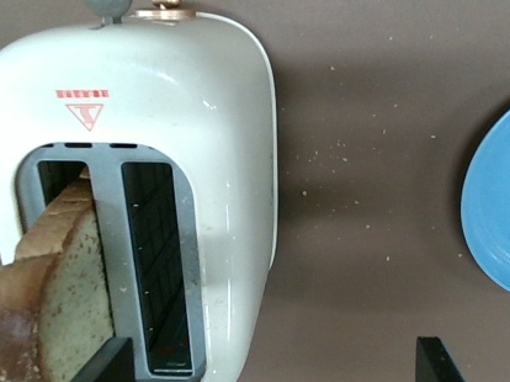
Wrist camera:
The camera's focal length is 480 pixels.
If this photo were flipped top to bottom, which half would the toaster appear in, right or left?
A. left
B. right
A. left
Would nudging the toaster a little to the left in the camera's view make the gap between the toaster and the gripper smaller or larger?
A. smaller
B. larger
B. larger
